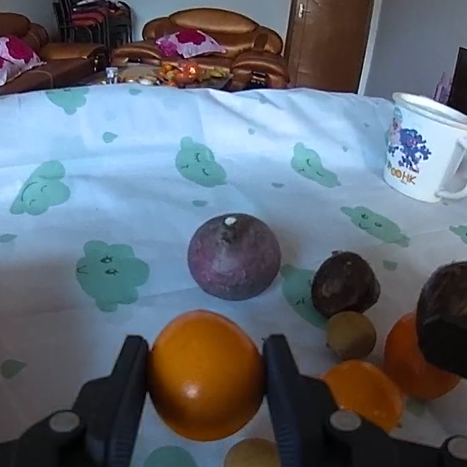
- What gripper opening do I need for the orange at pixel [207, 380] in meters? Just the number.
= 0.036
